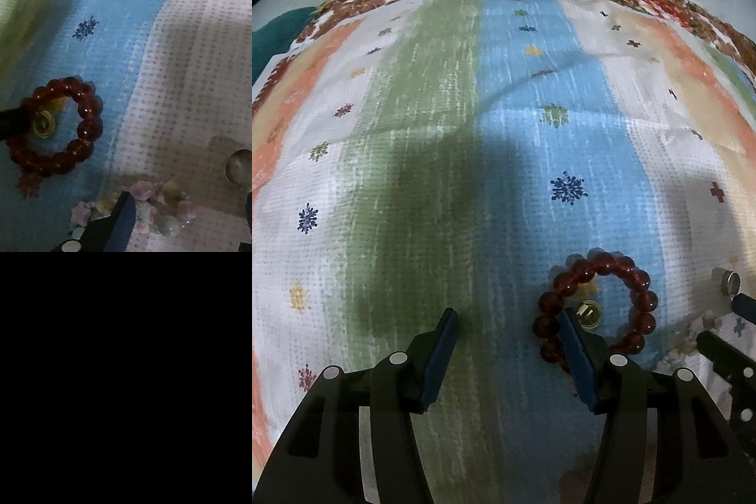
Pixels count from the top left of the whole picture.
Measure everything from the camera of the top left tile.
(1) camera distance: the surface at x=69, y=74 less than the surface at x=43, y=228? Reply YES or NO.
Solution: NO
(2) Is the surface at x=86, y=18 more in the foreground than the surface at x=213, y=218? Reply YES or NO.
Solution: NO
(3) the depth at the surface at x=142, y=36? (in centimetres) Number only.
Solution: 16.0
